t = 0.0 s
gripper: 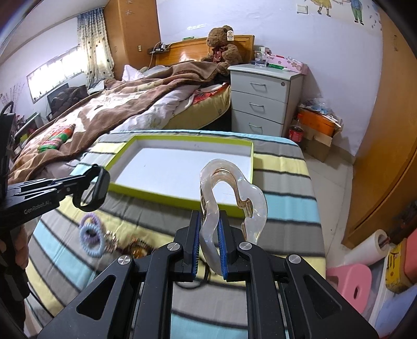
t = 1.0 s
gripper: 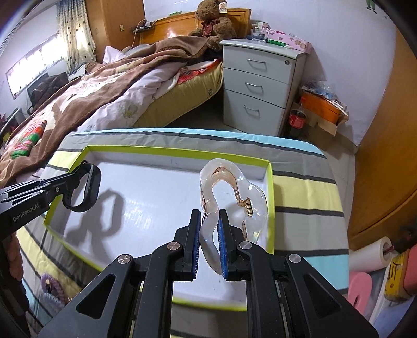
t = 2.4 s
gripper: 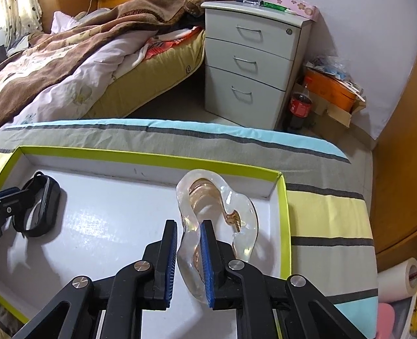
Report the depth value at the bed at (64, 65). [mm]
Approx. 515 millimeters

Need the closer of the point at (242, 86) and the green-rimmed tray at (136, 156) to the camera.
The green-rimmed tray at (136, 156)

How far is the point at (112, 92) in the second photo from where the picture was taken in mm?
Approx. 574 millimeters

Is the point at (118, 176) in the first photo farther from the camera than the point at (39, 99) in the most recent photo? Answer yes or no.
No

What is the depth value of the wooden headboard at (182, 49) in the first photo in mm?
Approx. 1415 millimeters

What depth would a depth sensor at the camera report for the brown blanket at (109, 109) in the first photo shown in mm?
Approx. 754 millimeters

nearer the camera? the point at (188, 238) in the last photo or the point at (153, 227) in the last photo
The point at (188, 238) in the last photo

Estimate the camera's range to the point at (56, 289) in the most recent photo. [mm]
Approx. 103 millimeters

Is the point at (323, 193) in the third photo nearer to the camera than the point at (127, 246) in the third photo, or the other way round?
The point at (127, 246) in the third photo

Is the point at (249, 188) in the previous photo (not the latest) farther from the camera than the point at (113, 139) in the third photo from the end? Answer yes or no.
No

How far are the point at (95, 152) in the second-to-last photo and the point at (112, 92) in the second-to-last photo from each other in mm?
Approx. 557 millimeters

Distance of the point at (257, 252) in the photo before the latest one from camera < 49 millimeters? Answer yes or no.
No

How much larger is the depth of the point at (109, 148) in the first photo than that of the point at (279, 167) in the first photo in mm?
Approx. 104 millimeters

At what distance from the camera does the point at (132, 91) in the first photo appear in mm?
Approx. 1101 millimeters

